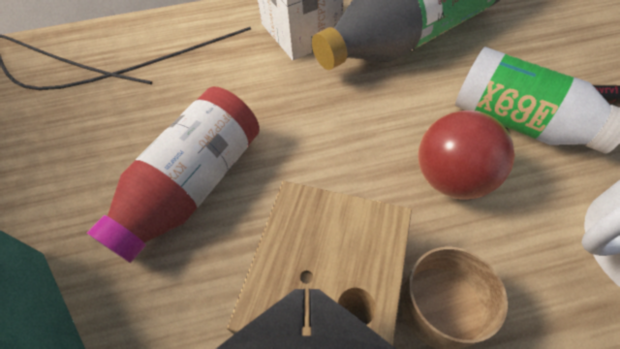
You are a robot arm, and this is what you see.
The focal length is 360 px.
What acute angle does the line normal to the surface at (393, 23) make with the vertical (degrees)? 60°
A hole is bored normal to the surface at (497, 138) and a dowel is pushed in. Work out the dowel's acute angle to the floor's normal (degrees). 24°
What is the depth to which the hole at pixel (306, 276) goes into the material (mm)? 4 millimetres
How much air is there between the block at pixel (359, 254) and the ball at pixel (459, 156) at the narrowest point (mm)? 33 millimetres
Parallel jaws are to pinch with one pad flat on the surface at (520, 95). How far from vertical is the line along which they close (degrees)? 50°
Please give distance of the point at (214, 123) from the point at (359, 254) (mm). 124 millimetres
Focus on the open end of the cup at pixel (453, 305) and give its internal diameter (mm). 45 millimetres
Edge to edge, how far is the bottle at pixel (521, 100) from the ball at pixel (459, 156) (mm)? 26 millimetres
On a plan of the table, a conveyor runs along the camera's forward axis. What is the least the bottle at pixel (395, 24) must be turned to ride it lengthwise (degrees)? 58°
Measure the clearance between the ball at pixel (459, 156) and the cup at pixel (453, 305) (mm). 39 millimetres
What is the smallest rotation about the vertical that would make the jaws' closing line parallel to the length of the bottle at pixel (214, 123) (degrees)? 60°
